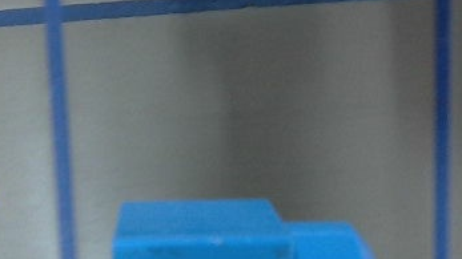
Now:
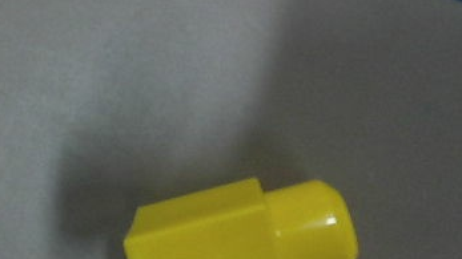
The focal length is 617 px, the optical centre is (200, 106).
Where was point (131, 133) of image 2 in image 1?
out of view
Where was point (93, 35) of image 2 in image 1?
out of view
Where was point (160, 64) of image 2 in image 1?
out of view
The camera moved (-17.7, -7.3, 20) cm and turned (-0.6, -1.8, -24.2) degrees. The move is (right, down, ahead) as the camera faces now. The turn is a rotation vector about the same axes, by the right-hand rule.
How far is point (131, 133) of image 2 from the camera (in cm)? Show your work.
In image 1: out of view, so can't triangulate
Estimated depth ≈ 18.2 cm
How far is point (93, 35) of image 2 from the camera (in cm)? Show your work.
In image 1: out of view, so can't triangulate
Estimated depth ≈ 18.0 cm
